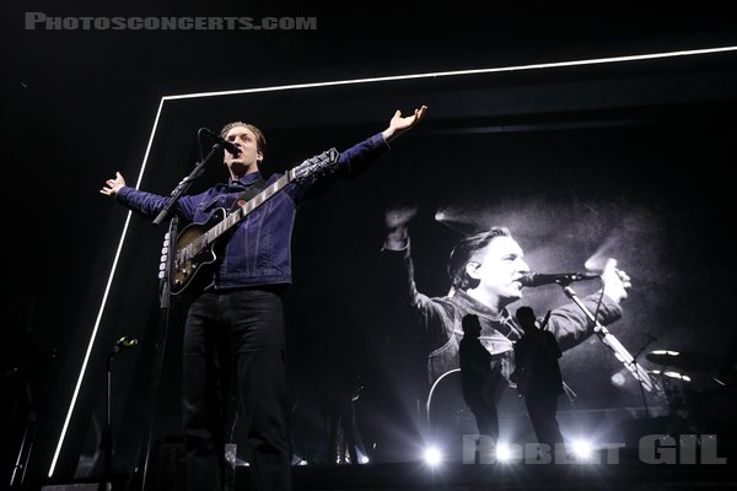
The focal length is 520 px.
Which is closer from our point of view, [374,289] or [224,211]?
[224,211]

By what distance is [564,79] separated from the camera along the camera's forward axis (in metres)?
6.70

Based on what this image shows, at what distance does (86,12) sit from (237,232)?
447 cm

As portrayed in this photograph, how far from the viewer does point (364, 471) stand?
3262mm

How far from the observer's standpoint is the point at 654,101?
6578mm

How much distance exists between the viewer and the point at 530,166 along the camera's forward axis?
22.4 ft

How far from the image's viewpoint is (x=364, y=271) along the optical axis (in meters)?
6.78

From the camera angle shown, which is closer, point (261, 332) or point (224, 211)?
point (261, 332)

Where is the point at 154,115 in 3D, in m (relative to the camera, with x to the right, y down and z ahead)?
(-2.89, -1.75, 7.08)

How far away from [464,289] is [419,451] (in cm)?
202

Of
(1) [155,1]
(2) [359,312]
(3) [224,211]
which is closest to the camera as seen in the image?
(3) [224,211]

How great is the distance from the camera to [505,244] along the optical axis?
6730mm

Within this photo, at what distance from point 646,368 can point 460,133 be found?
365cm

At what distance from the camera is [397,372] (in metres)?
6.35

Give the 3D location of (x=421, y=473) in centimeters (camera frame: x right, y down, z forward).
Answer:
(31, 133, 305)

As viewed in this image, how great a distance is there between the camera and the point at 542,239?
663 cm

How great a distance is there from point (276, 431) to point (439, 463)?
1371mm

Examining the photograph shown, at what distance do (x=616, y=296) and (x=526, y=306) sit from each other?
110 centimetres

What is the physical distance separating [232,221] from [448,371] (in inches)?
171

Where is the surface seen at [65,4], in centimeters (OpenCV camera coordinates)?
(-311, -248, 539)

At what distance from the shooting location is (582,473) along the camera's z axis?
2.84 m

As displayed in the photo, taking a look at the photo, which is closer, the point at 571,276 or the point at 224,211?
the point at 224,211

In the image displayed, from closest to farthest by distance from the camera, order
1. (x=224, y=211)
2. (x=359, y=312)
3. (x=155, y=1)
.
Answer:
(x=224, y=211) < (x=155, y=1) < (x=359, y=312)
